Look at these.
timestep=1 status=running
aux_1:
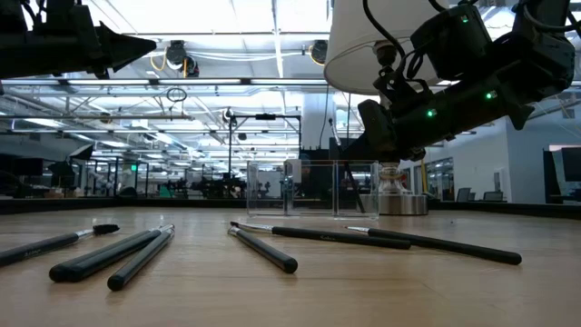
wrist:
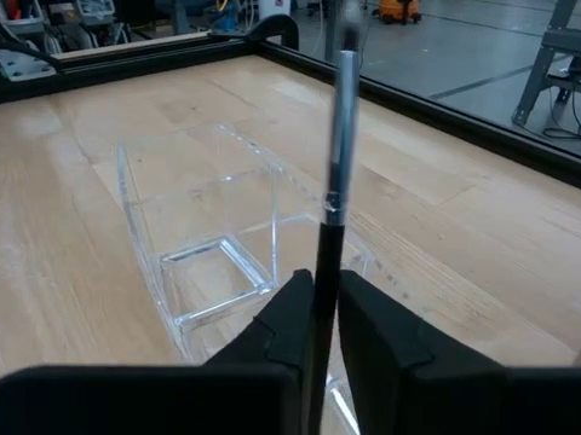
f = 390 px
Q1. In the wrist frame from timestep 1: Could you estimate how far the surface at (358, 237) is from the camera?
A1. Around 25.8 centimeters.

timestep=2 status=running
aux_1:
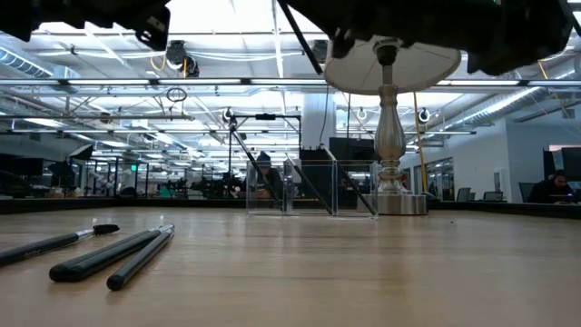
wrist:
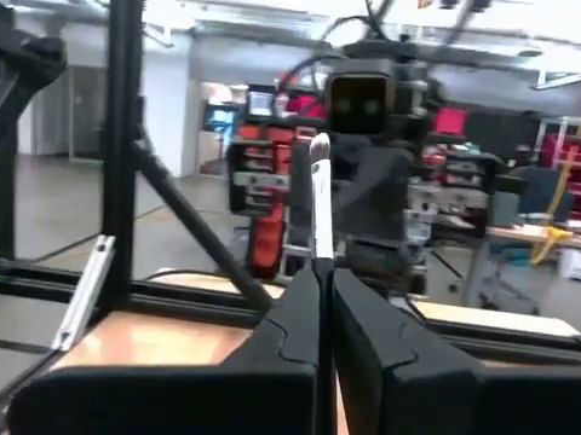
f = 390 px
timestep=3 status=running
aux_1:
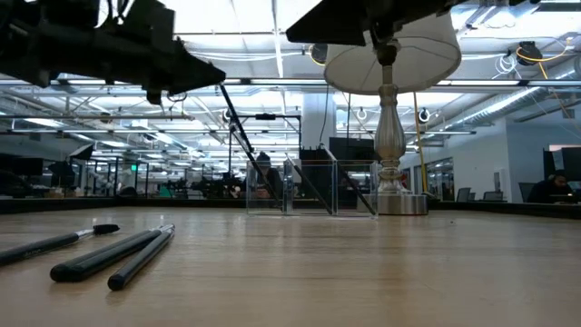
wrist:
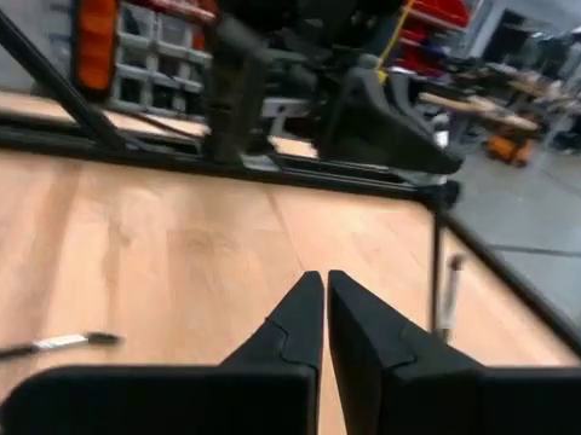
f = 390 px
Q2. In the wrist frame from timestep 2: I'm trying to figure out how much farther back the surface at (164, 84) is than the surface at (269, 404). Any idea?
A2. Around 477.3 centimeters.

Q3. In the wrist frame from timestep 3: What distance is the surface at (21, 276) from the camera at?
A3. Around 30.9 centimeters.

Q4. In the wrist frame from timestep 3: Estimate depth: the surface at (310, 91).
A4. Around 23.2 centimeters.

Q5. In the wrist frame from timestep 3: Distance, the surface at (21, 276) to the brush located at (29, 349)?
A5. Around 7.4 centimeters.

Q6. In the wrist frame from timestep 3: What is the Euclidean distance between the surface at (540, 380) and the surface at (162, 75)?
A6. Around 216.2 centimeters.

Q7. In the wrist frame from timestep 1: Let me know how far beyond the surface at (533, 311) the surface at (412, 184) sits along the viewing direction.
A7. Around 9.9 centimeters.

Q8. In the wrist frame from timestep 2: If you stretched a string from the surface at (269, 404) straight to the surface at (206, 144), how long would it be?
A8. Around 506.2 centimeters.

